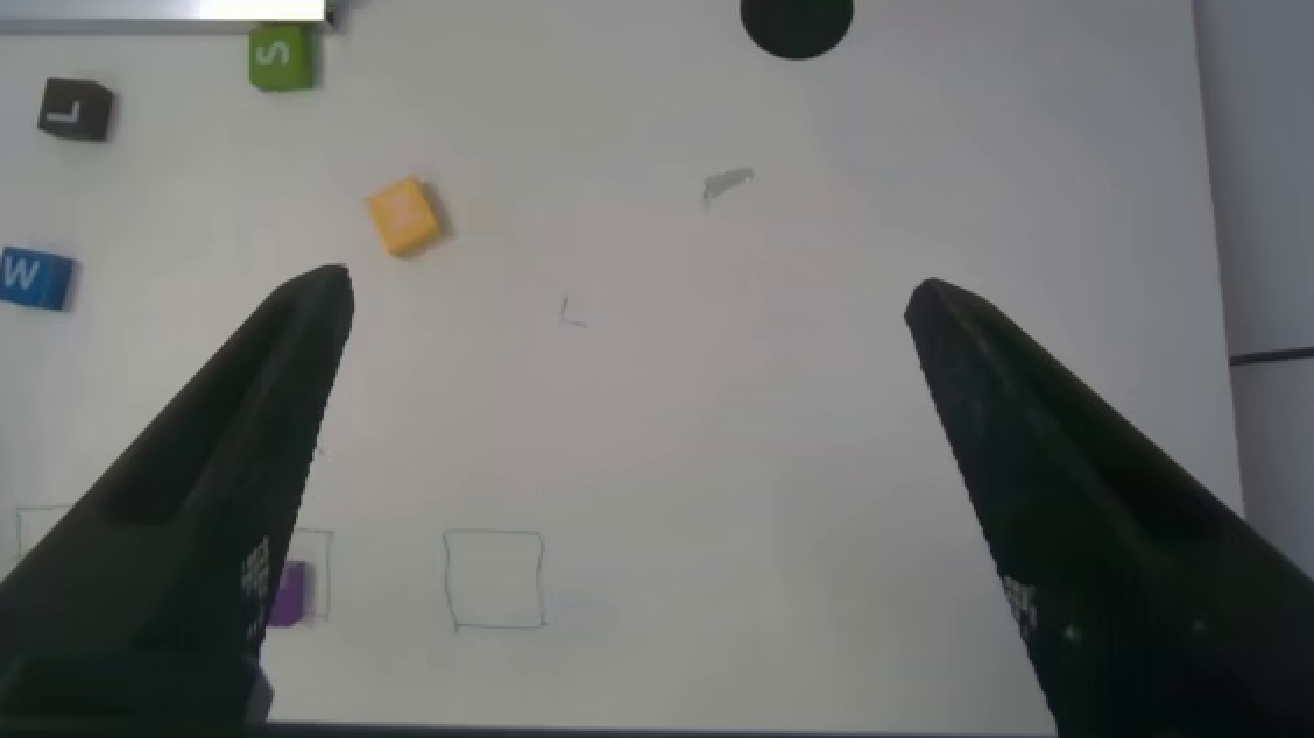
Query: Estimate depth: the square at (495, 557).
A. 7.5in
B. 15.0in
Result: B
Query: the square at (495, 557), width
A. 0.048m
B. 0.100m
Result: A
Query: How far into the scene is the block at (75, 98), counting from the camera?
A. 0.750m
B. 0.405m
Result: B
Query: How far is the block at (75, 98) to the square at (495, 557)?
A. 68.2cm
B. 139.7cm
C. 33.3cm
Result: C
